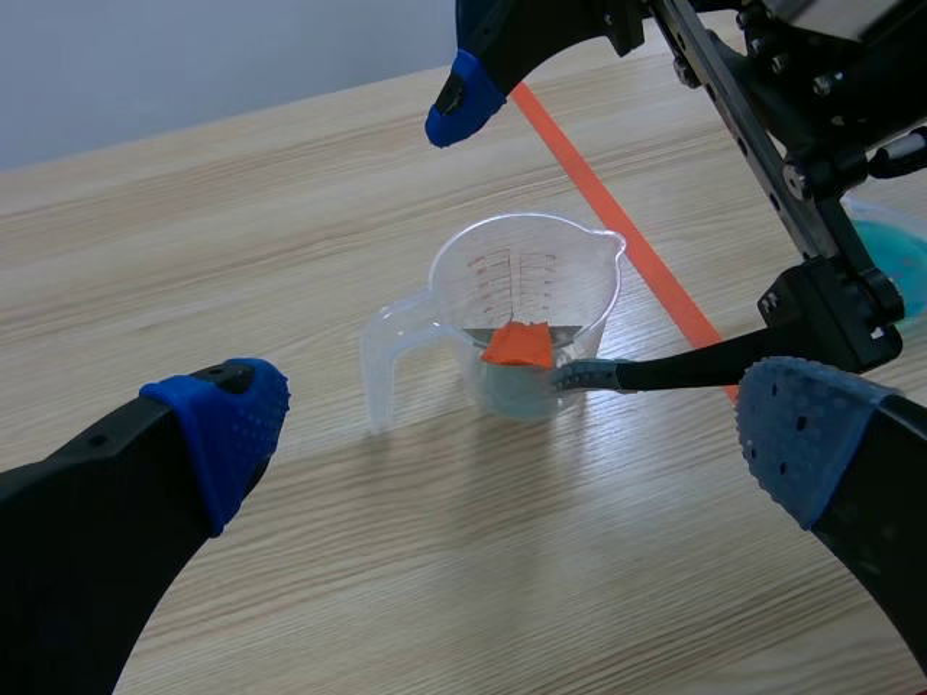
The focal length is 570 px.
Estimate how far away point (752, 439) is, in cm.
10.4
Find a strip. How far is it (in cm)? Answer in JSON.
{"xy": [658, 275], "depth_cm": 38.7}
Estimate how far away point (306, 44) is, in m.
1.038
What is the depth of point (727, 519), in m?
0.288
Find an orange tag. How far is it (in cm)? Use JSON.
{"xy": [516, 346], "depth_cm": 25.4}
